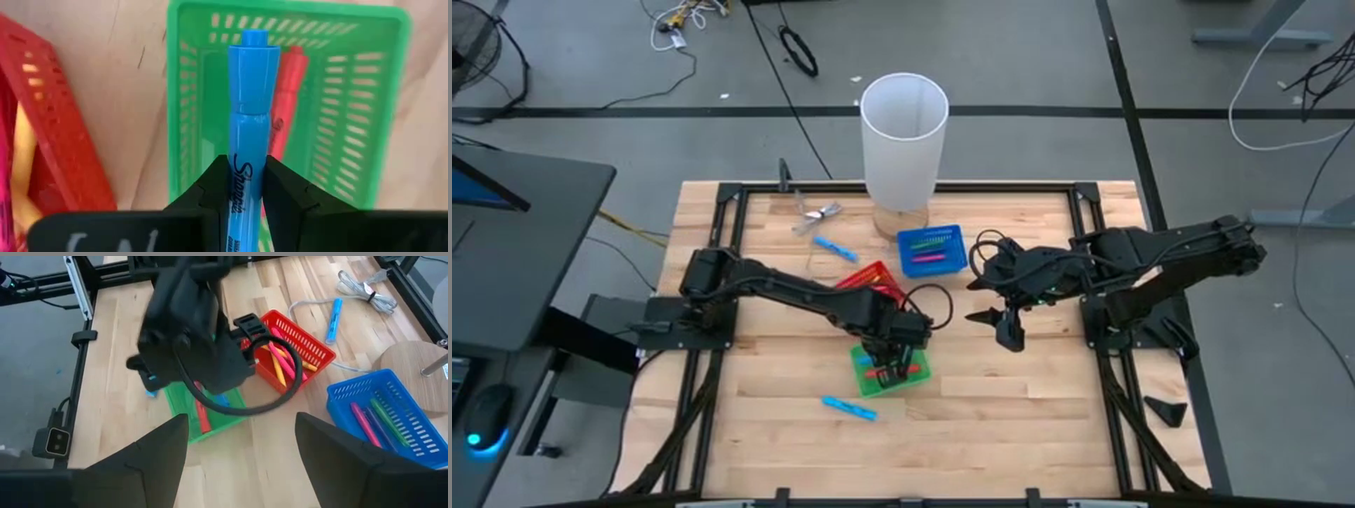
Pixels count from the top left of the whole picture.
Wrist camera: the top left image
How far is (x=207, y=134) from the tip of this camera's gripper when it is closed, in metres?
0.064

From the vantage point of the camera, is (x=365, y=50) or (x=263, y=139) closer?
(x=263, y=139)

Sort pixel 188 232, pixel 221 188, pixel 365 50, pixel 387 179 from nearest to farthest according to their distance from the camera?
pixel 188 232 → pixel 221 188 → pixel 365 50 → pixel 387 179

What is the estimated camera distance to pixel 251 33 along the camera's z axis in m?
0.076

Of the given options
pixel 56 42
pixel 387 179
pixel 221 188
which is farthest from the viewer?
pixel 387 179

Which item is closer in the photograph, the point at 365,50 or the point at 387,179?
the point at 365,50

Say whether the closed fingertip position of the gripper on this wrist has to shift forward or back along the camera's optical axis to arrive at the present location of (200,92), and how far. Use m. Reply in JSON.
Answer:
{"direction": "forward", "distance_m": 0.049}

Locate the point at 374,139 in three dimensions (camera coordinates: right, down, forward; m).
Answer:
(0.081, 0.006, 0.122)

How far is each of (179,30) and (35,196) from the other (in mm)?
158

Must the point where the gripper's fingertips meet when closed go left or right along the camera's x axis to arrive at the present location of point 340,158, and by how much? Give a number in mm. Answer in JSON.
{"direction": "right", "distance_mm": 64}

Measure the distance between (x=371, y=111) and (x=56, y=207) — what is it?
0.711 feet

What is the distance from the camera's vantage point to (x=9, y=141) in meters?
0.139

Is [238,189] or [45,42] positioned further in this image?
[45,42]

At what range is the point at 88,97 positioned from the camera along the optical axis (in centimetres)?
15.5

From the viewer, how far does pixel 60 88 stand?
138 mm

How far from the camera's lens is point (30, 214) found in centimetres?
14.3

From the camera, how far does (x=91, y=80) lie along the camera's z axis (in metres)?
0.153

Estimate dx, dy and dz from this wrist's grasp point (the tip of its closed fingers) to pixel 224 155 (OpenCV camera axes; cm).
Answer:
(-1.1, -0.6, -0.5)

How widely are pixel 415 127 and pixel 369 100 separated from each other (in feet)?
0.335

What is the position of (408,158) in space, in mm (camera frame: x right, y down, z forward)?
(158, 26, 194)

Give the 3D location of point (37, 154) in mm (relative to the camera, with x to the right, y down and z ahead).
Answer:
(-130, 19, 154)

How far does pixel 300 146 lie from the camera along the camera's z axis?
6.91 inches

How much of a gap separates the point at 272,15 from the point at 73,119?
0.135 m

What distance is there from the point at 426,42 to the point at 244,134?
0.183m

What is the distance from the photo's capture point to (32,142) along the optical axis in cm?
14.6

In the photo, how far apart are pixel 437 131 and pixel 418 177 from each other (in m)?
0.043

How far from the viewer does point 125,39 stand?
0.491 feet
